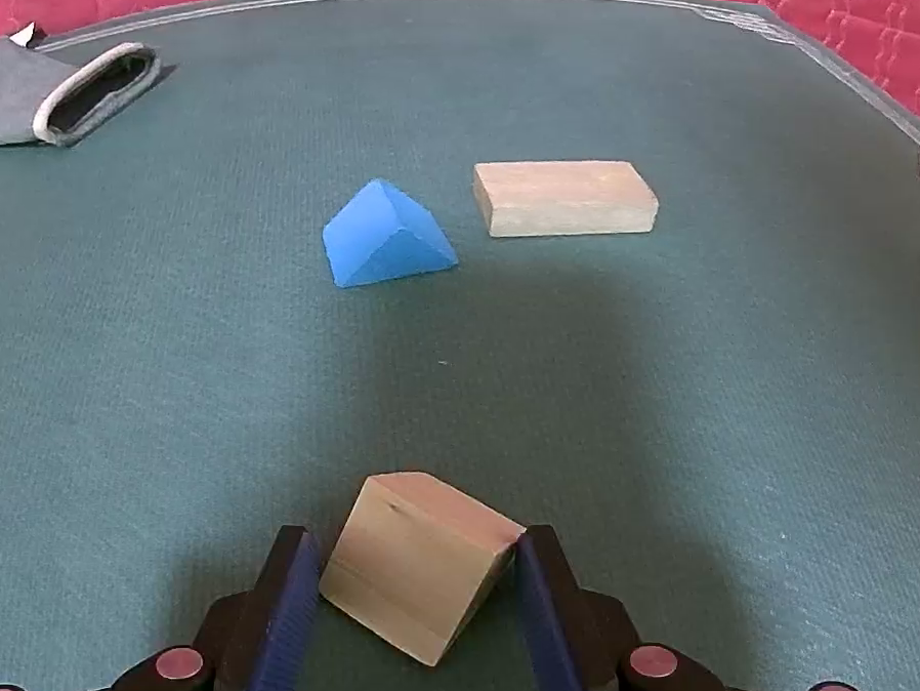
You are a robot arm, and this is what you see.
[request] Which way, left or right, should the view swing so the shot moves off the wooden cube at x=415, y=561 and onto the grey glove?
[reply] Left
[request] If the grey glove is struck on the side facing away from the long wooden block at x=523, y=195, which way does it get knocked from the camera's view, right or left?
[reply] Right
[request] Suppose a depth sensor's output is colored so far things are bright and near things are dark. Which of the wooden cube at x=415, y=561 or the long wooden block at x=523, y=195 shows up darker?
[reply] The wooden cube
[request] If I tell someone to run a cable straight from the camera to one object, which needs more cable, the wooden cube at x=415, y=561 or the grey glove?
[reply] The grey glove
